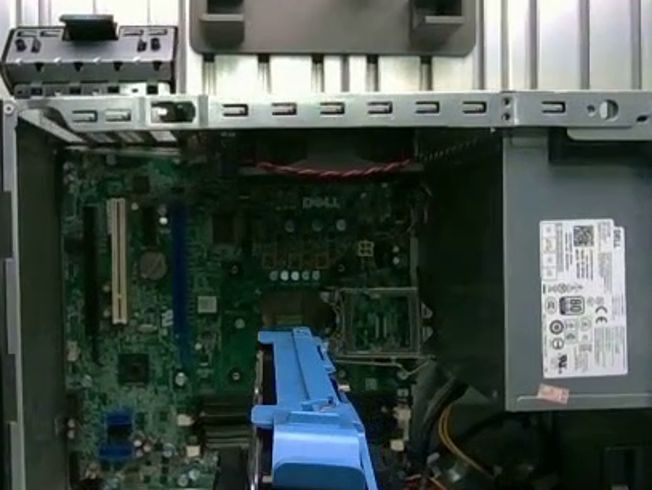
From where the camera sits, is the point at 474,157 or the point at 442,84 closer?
the point at 474,157

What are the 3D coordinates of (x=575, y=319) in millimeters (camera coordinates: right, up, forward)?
(121, -36, 324)

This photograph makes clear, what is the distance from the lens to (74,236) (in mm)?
423

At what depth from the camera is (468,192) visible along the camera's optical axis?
365 millimetres

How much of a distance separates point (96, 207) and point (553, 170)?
289 mm

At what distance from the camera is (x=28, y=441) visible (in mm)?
295

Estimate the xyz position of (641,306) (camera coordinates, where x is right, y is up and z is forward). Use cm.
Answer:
(15.4, -3.0, 32.8)

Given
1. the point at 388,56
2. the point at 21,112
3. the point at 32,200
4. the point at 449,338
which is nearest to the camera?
the point at 21,112

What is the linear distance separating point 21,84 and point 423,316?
0.935 ft

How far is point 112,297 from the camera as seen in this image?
425 millimetres

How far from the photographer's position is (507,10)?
48.1 centimetres

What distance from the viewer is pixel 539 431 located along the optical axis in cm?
47.9

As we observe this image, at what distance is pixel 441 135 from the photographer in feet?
1.039

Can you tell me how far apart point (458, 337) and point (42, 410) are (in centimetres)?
24.6

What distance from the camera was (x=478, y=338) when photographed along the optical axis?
0.354 m

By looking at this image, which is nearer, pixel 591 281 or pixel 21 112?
pixel 21 112

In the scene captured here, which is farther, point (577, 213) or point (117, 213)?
point (117, 213)

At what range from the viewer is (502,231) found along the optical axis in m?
0.320

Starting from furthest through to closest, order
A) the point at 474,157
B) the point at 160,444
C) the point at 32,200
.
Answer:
the point at 160,444, the point at 474,157, the point at 32,200

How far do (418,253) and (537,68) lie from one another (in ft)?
0.553

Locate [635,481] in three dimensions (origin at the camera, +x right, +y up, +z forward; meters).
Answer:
(0.153, -0.118, 0.333)

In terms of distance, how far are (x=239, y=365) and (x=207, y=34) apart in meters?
0.231

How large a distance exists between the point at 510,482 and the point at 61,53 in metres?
0.412
